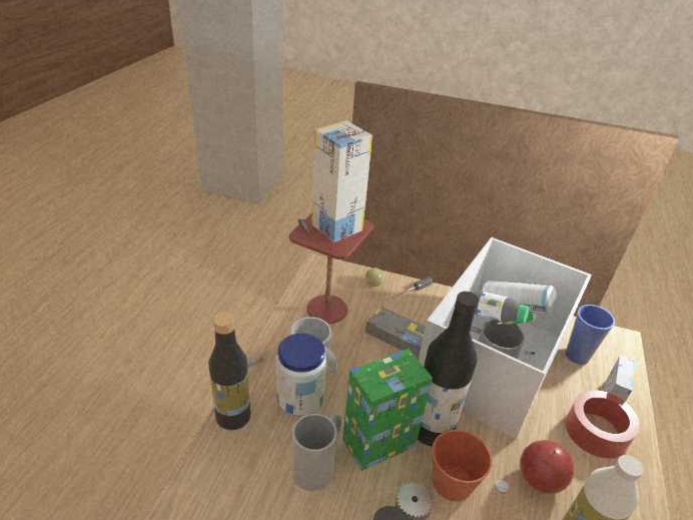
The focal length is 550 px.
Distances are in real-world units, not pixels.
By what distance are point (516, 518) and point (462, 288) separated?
1.347 feet

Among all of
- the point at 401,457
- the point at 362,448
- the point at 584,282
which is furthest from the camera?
the point at 584,282

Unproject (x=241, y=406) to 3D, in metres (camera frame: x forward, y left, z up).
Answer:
(0.899, 0.172, -0.240)

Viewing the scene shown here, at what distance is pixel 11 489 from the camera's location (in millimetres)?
1480

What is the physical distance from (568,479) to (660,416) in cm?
123.6

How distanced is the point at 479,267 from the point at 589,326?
0.230 metres

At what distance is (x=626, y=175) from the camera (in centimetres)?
137.1

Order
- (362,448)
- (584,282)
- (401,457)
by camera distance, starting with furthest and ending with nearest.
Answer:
1. (584,282)
2. (401,457)
3. (362,448)

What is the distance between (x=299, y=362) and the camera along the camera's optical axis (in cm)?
88.8

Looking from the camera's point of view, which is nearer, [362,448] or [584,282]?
[362,448]

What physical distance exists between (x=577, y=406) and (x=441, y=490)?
0.966 feet

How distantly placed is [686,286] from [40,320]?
8.570 ft

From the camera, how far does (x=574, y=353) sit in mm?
1091

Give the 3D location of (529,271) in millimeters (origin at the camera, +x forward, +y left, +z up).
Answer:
(1118, -367, -22)

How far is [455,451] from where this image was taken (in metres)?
0.883

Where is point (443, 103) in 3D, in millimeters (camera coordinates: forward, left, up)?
(1401, -241, 390)

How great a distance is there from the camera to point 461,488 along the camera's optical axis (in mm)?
812

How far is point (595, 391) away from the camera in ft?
3.237

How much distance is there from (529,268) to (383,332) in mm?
320

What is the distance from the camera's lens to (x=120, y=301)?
82.50 inches

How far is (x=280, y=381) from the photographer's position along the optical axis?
0.919 metres
